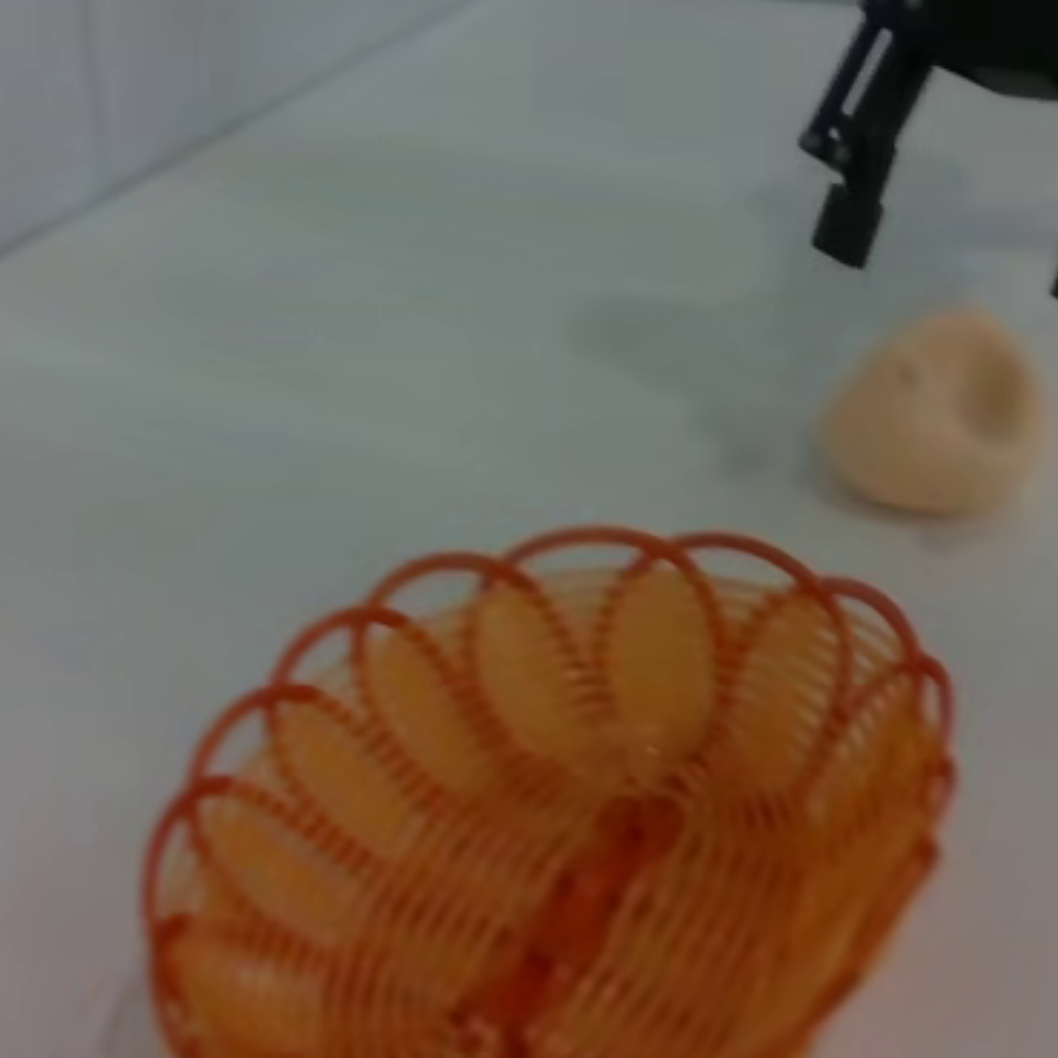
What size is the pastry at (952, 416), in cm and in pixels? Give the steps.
Real size ≈ 6.1 cm
Edge pixels: (854, 495), (1024, 359)
Apparent size = sqrt((1024 - 854)^2 + (495 - 359)^2) = 218 px
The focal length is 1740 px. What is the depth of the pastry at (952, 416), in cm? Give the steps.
Depth = focal length * real size / apparent size = 1740 * 6.1 / 218 = 48.7 cm
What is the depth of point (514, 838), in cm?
35.7
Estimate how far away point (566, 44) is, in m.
0.852
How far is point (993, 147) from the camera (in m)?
0.728
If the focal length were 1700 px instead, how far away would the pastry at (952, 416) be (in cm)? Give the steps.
Depth = focal length * real size / apparent size = 1700 * 6.1 / 218 = 47.6 cm
